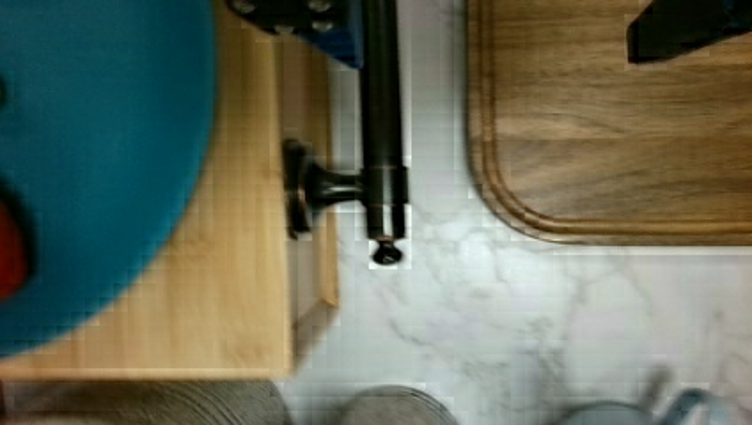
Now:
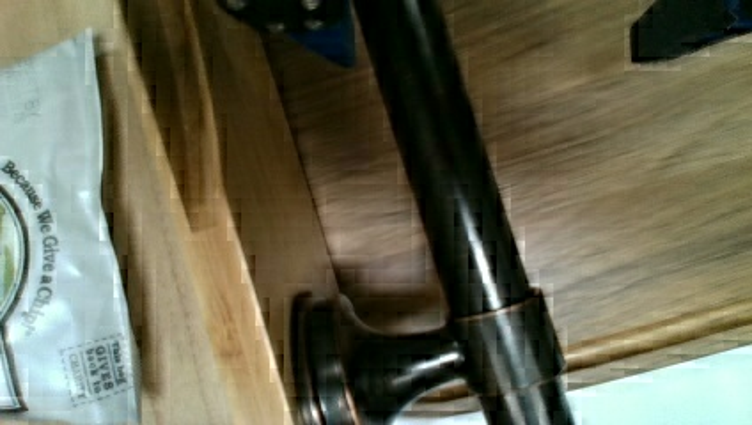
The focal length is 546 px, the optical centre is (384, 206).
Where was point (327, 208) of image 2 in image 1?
[501, 101]
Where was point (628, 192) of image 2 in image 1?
[691, 137]
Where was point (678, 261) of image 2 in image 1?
[708, 186]
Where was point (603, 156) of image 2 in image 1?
[682, 112]
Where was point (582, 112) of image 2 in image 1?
[677, 82]
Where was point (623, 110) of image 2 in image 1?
[702, 87]
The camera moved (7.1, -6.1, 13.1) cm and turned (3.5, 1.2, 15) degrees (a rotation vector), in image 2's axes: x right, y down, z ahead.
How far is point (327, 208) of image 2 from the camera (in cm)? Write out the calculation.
Match in image 1: (501, 101)
Lens distortion: small
With the camera's turn undone = (501, 101) rotated by (-3.5, -1.2, -15) degrees = (462, 110)
Disparity in x = 462 - 327 = 135 px
Pixels from centre = 462 - 384 = 78 px
Depth = (focal length × move right - pixels from centre × move ahead) / disparity = (546 × 7.1 - 78 × 13.1) / 135 = (3876.6 - 1021.8) / 135 = 2854.8 / 135 = 21.1 cm
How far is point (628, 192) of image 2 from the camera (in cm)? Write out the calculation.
Match in image 1: (691, 137)
Lens distortion: small
With the camera's turn undone = (691, 137) rotated by (-3.5, -1.2, -15) degrees = (650, 97)
Disparity in y = 97 - 192 = -95 px
Pixels from centre = 97 - 206 = -109 px
Depth = (focal length × move down - pixels from centre × move ahead) / disparity = (546 × (-6.1) - (-109) × 13.1) / (-95) = (-3330.6 - (-1427.9)) / (-95) = -1902.7 / (-95) = 20.0 cm
